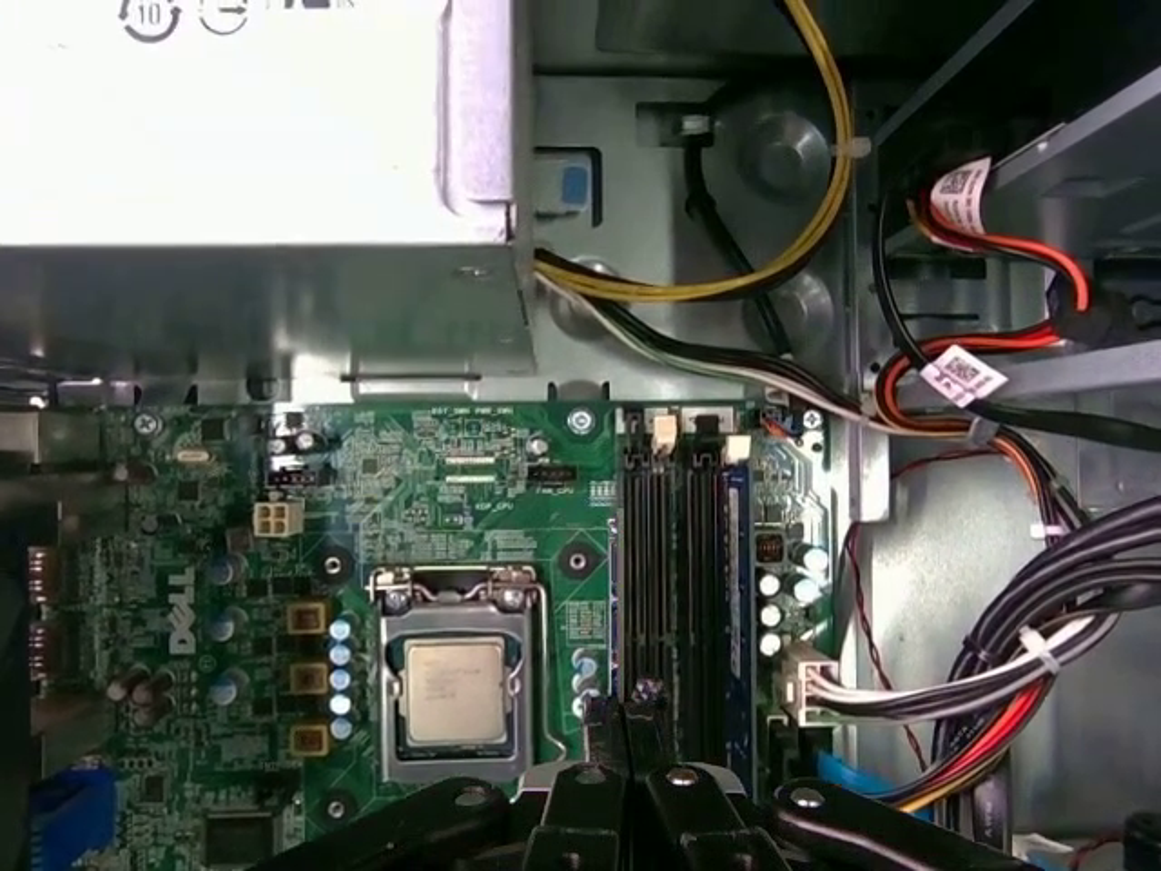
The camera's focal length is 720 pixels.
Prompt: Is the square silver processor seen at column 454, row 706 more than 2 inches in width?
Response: No

